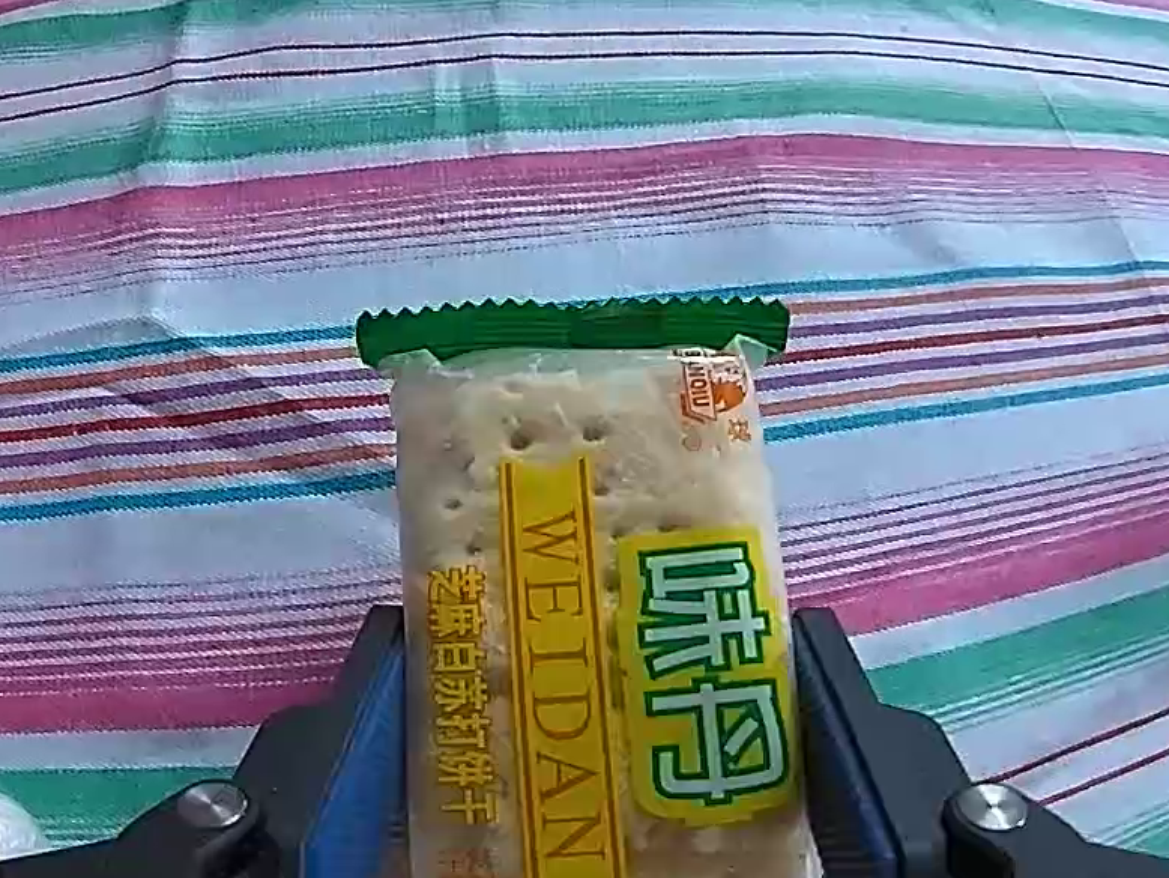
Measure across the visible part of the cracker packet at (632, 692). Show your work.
Actual size ~ 4.5 cm
Edges: (412, 707), (793, 682)
Apparent size = sqrt((793 - 412)**2 + (707 - 682)**2) = 382 px
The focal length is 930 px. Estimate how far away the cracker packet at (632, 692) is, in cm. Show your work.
Distance from the camera = focal length * actual size / apparent size = 930 * 4.5 / 382 = 11.0 cm
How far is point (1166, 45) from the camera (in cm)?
26.4
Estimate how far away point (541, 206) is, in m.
0.191
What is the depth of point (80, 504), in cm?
14.7
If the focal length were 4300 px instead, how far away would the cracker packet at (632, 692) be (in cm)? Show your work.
Distance from the camera = focal length * actual size / apparent size = 4300 * 4.5 / 382 = 50.7 cm
